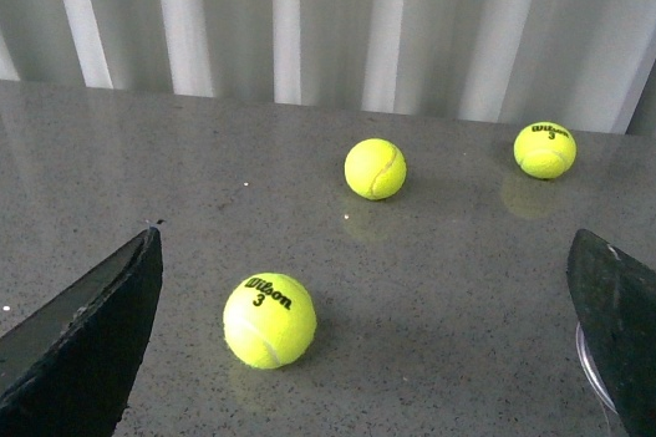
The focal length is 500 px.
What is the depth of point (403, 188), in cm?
57.6
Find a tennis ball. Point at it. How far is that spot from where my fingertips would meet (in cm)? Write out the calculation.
Where the fingertips would meet: pixel (358, 250), depth ≈ 10.2 cm
Tennis ball: pixel (270, 315), depth ≈ 34.9 cm
Ahead = object depth − fingertip depth = 34.9 − 10.2 = 24.7 cm
Right of the fingertips ≈ -4.0 cm
Down from the fingertips ≈ 9.8 cm
Distance = √(ahead² + right² + down²) = √(24.7² + (-4.0)² + 9.8²) = 26.9 cm
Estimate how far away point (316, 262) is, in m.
0.471
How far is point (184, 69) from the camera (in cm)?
74.5
